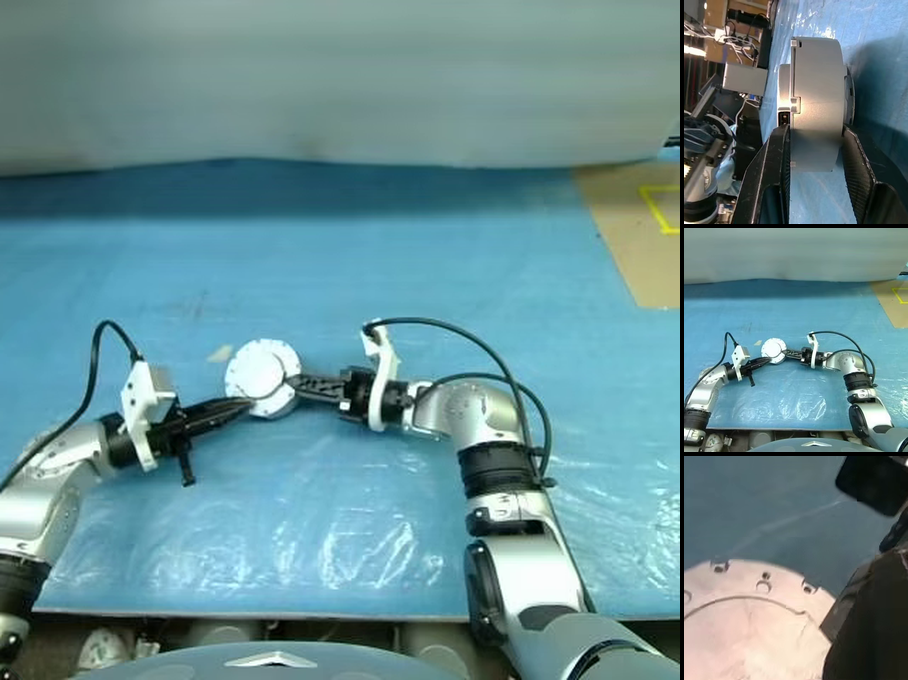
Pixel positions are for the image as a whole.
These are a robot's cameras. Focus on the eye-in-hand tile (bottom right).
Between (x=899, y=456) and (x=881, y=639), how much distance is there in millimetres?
156

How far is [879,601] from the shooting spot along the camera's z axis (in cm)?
7.4

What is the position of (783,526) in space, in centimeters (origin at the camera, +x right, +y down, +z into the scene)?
(-0.7, -2.8, 29.0)

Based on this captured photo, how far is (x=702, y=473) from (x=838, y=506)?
10.2 centimetres

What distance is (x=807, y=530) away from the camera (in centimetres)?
29.0

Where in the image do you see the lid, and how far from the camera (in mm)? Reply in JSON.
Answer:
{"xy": [714, 673], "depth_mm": 141}

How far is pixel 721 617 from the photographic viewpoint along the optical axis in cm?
15.6

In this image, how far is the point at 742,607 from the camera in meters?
0.161

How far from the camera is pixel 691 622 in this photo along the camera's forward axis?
0.151 meters

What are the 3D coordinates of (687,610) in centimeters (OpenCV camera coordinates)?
(-3.6, 1.4, 15.8)

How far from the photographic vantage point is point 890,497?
21.6cm

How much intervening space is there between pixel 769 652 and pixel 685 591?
39mm

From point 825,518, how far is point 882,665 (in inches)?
9.76

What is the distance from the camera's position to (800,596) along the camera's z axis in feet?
0.564

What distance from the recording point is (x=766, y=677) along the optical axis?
0.476 ft
